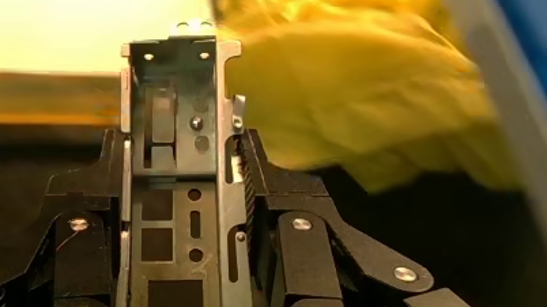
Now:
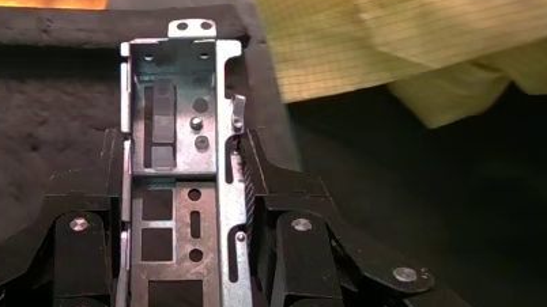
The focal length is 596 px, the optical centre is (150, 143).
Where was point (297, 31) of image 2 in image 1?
[273, 124]
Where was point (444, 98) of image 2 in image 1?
[373, 173]
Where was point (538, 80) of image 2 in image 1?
[433, 163]
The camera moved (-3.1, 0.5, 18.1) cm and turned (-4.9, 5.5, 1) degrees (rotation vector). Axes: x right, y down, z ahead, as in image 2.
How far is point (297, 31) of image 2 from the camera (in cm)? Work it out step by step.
In image 1: (273, 124)
Lens distortion: small
With the camera's turn undone = (273, 124) rotated by (4.9, -5.5, -1) degrees = (214, 72)
Shift in x = 214 - 297 = -83 px
Pixels from centre = 214 - 150 = 64 px
Depth = (focal length × move right - pixels from centre × move ahead) / shift = (596 × (-3.1) - 64 × 18.1) / (-83) = (-1847.6 - 1158.4) / (-83) = -3006 / (-83) = 36.2 cm
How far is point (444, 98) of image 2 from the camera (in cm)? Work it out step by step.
In image 1: (373, 173)
Lens distortion: small
With the camera's turn undone = (373, 173) rotated by (4.9, -5.5, -1) degrees = (310, 119)
Shift in x = 310 - 444 = -134 px
Pixels from centre = 310 - 150 = 160 px
Depth = (focal length × move right - pixels from centre × move ahead) / shift = (596 × (-3.1) - 160 × 18.1) / (-134) = (-1847.6 - 2896) / (-134) = -4743.6 / (-134) = 35.4 cm
